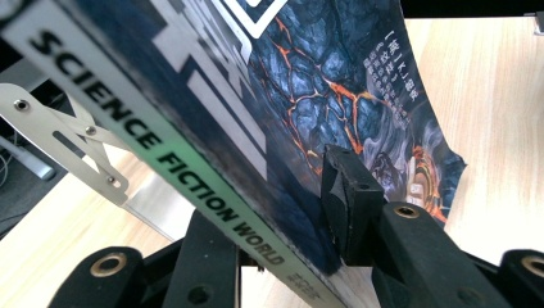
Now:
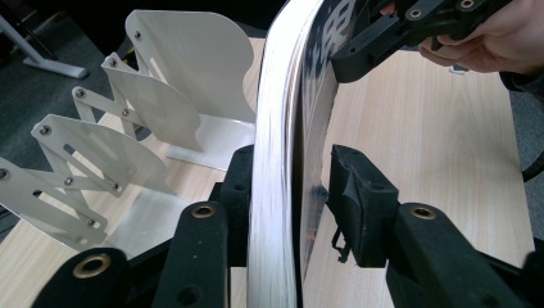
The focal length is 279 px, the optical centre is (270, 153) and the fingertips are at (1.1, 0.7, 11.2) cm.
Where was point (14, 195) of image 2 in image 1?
[32, 129]
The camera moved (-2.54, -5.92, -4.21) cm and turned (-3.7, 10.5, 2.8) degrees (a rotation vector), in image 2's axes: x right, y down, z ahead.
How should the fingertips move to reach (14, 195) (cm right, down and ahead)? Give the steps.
In image 1: (32, 129)
Lens distortion: small
Without the rotation = (32, 129) rotated by (3.7, -10.5, -2.8) degrees = (-78, 119)
Parallax in x = -78 - 14 = -92 px
Pixels from centre = -78 - 270 = -348 px
Depth = (focal length * move right - pixels from centre * move ahead) / parallax = (279 * (-2.54) - (-348) * (-4.21)) / (-92) = (-708.66 - 1465.08) / (-92) = -2173.74 / (-92) = 23.6 cm
Right of the camera ~ -21.9 cm
Down from the camera ~ 3.7 cm
From the fingertips = (right, down, depth) - fingertips = (-21.9, 3.7, 23.6) - (1.1, 0.7, 11.2) = (-23.0, 3.0, 12.4) cm
Between the fingers? no
